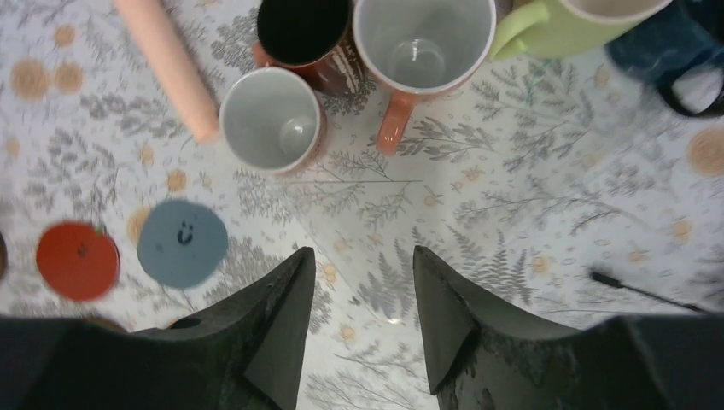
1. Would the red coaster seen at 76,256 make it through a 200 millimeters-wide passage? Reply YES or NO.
YES.
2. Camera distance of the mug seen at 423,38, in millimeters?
304 millimeters.
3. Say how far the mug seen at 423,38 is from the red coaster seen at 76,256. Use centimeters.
38.1 centimeters.
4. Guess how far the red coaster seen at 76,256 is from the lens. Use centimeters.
35.3 centimeters.
